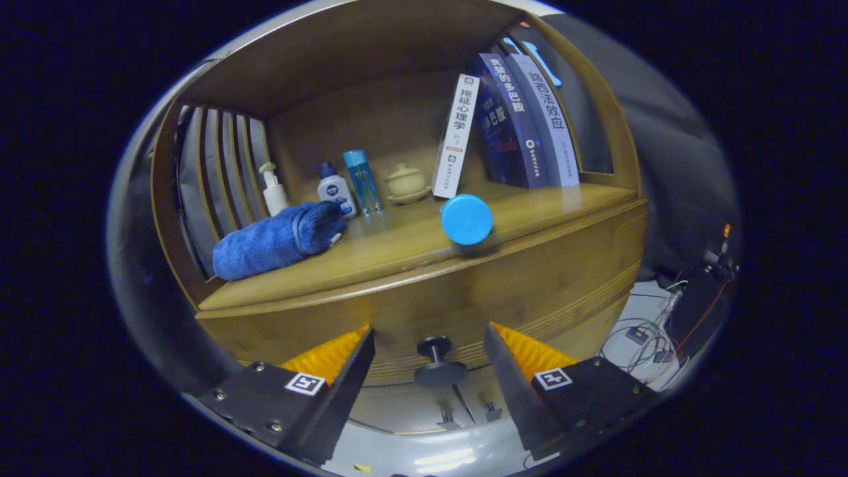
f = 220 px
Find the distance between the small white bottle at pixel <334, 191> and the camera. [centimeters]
About 37.4 cm.
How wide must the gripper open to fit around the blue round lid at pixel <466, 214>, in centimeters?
About 3.2 cm.
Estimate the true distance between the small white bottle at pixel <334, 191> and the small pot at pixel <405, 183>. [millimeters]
About 142 mm.
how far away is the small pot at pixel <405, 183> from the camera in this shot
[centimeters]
About 35.2 cm.
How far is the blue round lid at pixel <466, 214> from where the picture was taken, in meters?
About 0.129 m.
